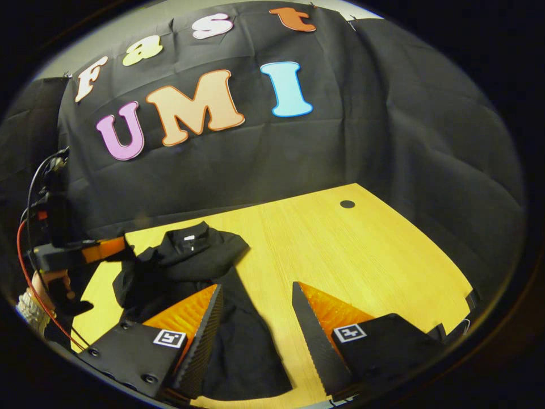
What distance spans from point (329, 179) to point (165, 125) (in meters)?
0.729

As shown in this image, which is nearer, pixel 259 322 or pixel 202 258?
pixel 259 322

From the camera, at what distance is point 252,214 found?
2.114ft

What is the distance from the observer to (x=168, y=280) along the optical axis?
1.124 ft

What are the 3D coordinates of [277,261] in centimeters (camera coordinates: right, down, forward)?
(1.4, 15.0, 42.1)

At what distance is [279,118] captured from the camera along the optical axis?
2.165 feet

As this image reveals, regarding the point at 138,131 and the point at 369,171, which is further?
the point at 369,171

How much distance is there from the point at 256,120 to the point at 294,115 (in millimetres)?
152

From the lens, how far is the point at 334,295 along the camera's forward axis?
0.315 meters

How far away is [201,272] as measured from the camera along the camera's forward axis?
1.167 ft

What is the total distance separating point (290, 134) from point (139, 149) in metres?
0.637

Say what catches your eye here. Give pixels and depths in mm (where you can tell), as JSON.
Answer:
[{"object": "garment", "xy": [191, 255], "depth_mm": 392}, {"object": "table", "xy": [355, 250], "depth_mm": 428}, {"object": "cuffed sleeve", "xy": [30, 309]}]

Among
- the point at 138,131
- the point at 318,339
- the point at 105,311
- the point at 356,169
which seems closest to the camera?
the point at 318,339

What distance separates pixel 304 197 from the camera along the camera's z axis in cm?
71.9

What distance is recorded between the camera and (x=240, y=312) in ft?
0.942

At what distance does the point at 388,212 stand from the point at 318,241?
301mm

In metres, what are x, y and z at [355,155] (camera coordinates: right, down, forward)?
(0.372, -0.250, 0.754)

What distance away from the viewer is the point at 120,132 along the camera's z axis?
1.862 ft
